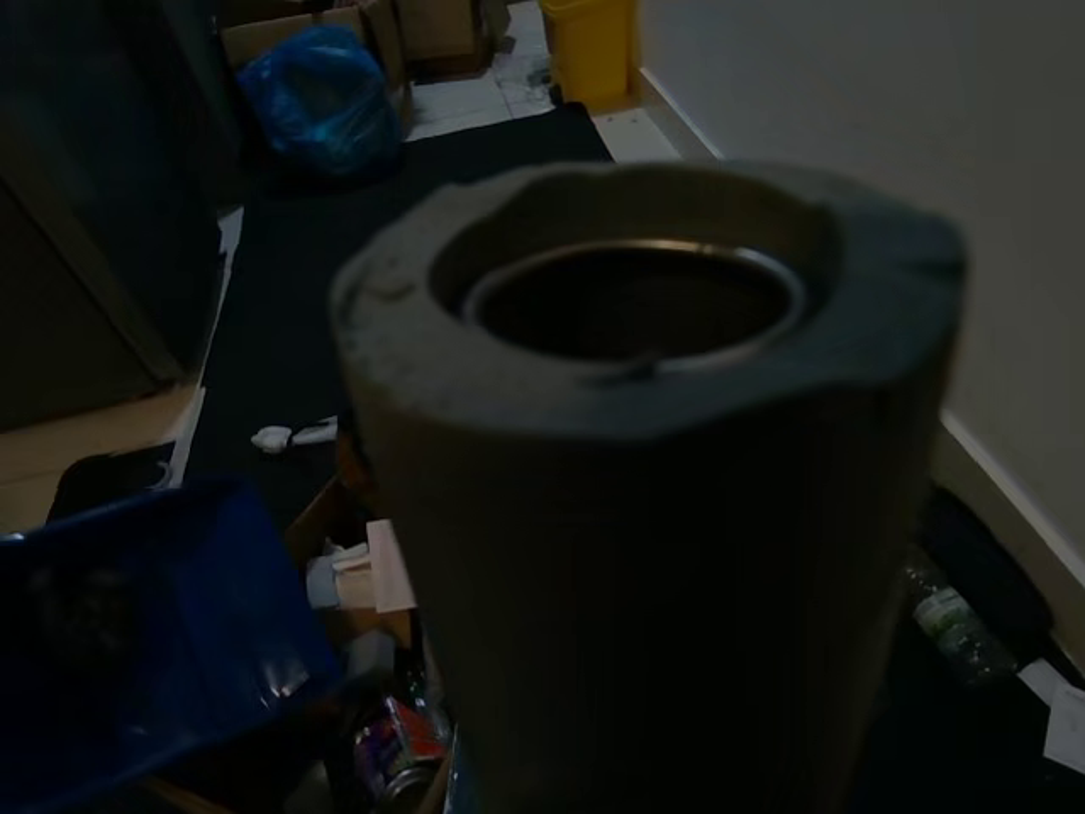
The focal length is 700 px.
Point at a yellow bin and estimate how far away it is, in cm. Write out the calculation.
Position in the image: (589, 33)
Endpoints: (553, 55), (631, 55)
Size in pixels = 631 − 553 = 78 px
Actual size ≈ 17.1 cm
Depth = focal length × actual size ÷ size in pixels = 700 × 17.1 ÷ 78 = 153.5 cm
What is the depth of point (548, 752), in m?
0.07
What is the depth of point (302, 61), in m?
1.36
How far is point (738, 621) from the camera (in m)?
0.06
